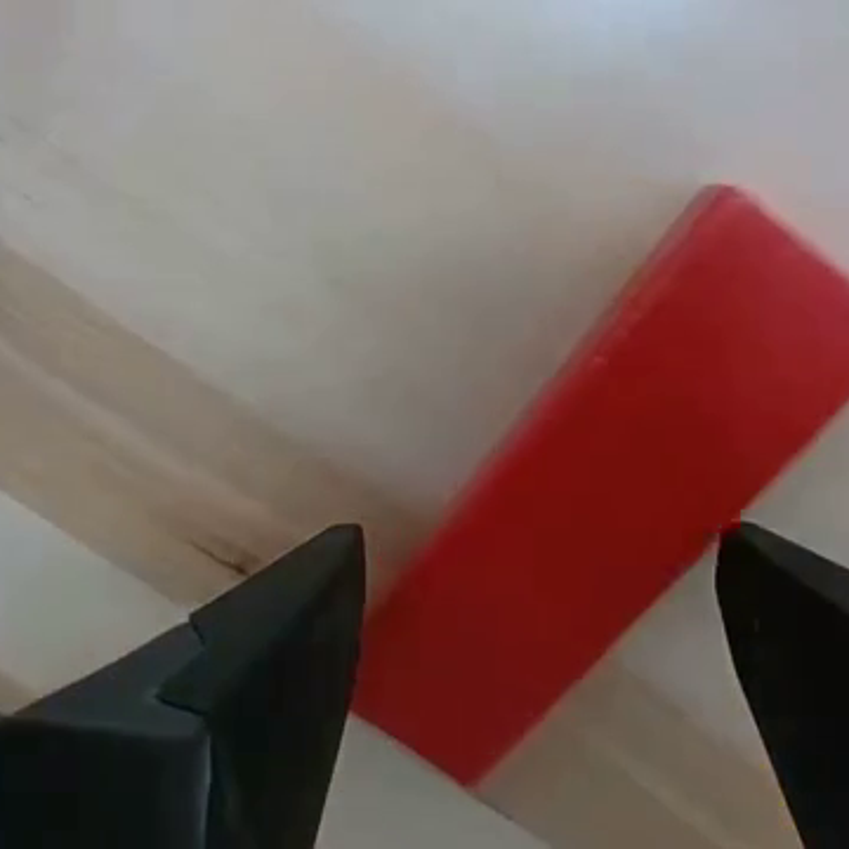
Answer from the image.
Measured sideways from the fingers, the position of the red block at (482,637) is 0.3 inches left.
